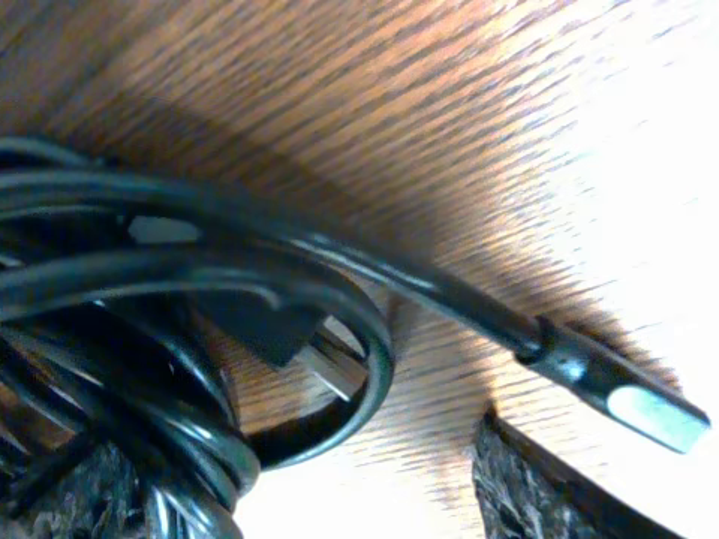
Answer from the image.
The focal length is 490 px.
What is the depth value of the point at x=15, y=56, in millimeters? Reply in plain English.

Somewhere near 77 mm.

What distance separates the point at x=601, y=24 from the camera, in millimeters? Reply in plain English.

About 65 mm from the camera.

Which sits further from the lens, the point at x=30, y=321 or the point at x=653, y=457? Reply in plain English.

The point at x=653, y=457 is the farther one.

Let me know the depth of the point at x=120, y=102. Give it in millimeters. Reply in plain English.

The camera is 78 mm from the point at x=120, y=102.

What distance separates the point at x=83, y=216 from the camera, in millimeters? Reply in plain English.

Roughly 74 mm from the viewpoint.

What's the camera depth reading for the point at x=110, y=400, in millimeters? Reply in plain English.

Its depth is about 82 mm.

